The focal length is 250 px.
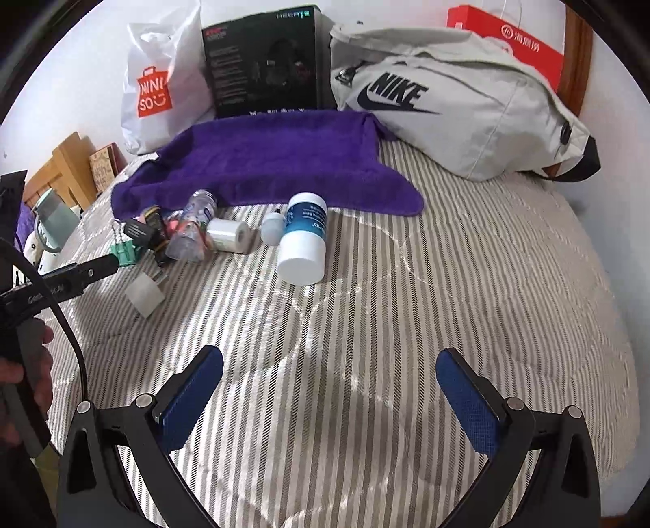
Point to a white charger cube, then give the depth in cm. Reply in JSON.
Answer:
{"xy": [143, 293], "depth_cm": 16.7}

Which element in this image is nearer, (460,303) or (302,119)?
(460,303)

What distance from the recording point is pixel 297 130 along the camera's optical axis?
35.1cm

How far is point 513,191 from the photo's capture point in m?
0.278

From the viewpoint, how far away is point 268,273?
7.98 inches

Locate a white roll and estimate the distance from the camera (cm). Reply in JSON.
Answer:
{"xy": [228, 235], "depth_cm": 19.7}

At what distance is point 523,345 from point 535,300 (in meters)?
0.055

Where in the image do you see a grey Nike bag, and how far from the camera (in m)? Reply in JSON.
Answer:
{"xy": [454, 106], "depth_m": 0.220}

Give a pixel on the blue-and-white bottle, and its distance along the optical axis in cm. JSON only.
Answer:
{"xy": [304, 240], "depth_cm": 17.8}

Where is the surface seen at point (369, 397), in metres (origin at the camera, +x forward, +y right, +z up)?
(0.144, 0.025, -0.077)

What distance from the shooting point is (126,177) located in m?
0.349

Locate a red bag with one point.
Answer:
(512,44)

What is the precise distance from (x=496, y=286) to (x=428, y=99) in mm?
240

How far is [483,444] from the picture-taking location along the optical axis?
0.058 meters

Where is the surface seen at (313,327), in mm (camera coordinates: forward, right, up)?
(174, -12, -36)

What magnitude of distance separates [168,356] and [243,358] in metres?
0.066

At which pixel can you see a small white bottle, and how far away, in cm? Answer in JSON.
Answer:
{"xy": [272, 227], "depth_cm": 20.9}

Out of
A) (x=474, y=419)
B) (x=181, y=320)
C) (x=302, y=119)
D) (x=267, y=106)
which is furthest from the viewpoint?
(x=267, y=106)

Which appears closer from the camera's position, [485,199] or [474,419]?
[474,419]

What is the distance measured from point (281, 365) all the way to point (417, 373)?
92mm

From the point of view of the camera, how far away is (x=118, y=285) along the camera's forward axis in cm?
19.9

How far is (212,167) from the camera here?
11.99 inches

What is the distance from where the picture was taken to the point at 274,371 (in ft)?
0.507
